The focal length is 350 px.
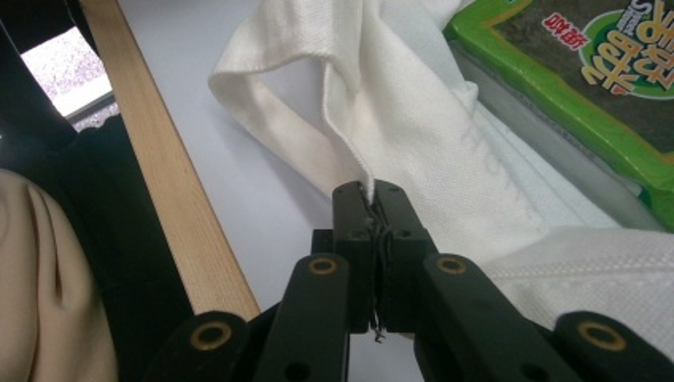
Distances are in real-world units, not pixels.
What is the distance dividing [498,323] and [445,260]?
20 millimetres

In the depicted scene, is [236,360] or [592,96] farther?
[592,96]

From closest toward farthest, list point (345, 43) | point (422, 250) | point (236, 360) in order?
point (236, 360) → point (422, 250) → point (345, 43)

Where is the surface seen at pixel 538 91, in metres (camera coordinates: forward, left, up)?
(0.140, -0.083, 0.041)

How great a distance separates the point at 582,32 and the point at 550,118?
0.154 ft

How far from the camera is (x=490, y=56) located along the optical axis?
0.496ft

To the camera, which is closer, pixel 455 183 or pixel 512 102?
pixel 455 183

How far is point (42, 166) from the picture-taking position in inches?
12.38

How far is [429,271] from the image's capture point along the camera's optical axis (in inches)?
2.76

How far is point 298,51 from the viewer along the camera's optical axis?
10.6 centimetres

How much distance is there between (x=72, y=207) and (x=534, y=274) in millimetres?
337

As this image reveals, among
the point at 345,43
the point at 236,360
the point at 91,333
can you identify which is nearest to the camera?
the point at 236,360

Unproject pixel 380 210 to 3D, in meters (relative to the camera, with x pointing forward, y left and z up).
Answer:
(0.092, -0.012, -0.005)

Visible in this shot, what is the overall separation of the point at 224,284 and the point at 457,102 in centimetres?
12.6

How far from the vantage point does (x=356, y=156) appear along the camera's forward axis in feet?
0.34

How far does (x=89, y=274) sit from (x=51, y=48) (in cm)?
140.9

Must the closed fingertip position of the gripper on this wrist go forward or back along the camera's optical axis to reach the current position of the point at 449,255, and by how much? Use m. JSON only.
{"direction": "back", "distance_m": 0.037}

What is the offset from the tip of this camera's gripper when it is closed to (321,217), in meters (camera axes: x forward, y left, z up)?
(0.050, 0.015, -0.004)

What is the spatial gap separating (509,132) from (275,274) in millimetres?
124

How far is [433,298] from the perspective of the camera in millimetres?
65

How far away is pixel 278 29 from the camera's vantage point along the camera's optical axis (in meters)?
0.12

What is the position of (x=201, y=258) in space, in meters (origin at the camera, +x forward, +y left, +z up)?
(0.165, 0.065, -0.032)

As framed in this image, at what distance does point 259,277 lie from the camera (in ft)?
0.51

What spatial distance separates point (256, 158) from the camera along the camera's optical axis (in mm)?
180

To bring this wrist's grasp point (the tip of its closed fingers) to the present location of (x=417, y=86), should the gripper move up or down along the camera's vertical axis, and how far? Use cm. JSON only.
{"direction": "up", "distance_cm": 4.5}

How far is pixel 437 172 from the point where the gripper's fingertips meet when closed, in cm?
3.2

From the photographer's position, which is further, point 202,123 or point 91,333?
point 91,333
